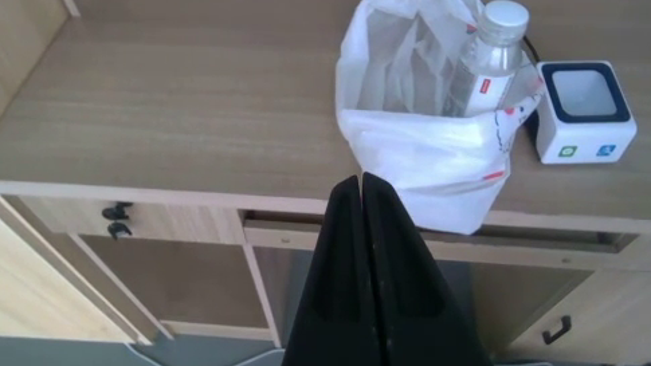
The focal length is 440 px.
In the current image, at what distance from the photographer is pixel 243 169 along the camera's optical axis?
0.495 m

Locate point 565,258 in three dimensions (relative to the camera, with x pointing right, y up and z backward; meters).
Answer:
(0.302, -0.095, -0.554)

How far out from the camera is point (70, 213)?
0.549 meters

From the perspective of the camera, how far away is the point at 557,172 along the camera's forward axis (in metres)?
0.496

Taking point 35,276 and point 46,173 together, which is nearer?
point 46,173

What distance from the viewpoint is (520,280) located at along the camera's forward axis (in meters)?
0.823

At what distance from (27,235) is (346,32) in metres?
0.513

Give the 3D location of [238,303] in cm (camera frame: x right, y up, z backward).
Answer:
(-19.6, -27.0, -96.8)

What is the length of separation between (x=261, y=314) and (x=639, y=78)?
0.797 metres

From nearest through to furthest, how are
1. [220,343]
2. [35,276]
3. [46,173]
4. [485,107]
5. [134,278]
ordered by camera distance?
[485,107], [46,173], [35,276], [134,278], [220,343]

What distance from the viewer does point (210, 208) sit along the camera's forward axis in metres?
0.512

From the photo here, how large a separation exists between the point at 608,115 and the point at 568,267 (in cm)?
20.5

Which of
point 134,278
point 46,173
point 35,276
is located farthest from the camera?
point 134,278

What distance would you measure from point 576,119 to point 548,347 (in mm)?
571

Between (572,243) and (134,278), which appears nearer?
(572,243)

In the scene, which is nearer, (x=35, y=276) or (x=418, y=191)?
(x=418, y=191)

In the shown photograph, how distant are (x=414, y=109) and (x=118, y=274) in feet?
1.880

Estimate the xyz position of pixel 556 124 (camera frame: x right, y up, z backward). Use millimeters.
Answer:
(239, 61, -465)

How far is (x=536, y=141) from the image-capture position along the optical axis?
1.650ft

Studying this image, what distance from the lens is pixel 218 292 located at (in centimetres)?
97.7

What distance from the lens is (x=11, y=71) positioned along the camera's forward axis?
0.547 meters

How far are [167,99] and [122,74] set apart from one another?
0.083 metres

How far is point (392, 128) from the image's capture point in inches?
16.62
